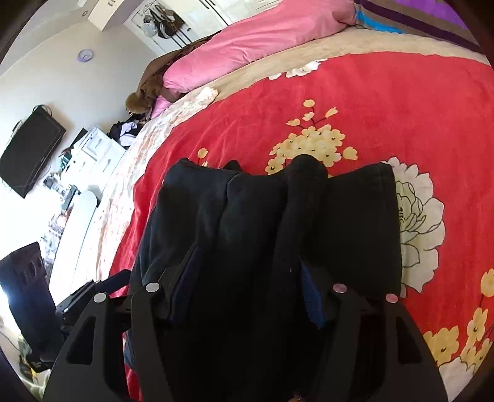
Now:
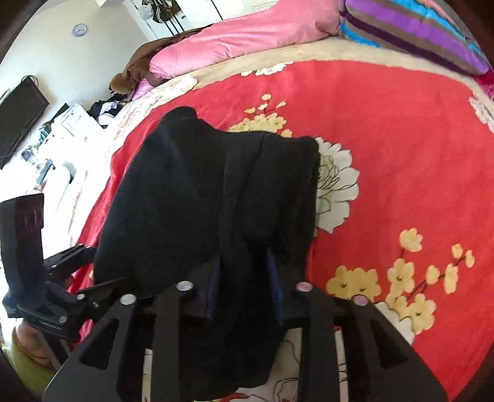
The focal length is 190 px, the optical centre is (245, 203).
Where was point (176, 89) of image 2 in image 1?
[196, 102]
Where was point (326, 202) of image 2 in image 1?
[413, 250]
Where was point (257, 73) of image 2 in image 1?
[288, 75]
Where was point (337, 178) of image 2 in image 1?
[423, 216]
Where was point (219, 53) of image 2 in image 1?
[236, 58]
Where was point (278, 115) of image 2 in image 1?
[332, 127]
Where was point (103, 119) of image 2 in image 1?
[125, 140]
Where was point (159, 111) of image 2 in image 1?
[181, 129]
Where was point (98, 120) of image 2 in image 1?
[119, 141]
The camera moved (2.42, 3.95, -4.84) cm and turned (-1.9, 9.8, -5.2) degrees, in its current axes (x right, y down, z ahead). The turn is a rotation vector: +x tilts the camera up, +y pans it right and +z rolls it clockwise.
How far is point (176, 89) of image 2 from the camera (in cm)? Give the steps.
Match in image 1: (196, 102)
Lens distortion: too large to triangulate
Depth ≈ 54.1 cm
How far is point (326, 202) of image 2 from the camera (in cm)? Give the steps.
Match in image 1: (413, 250)
Lens distortion: too large to triangulate
Depth ≈ 15.4 cm
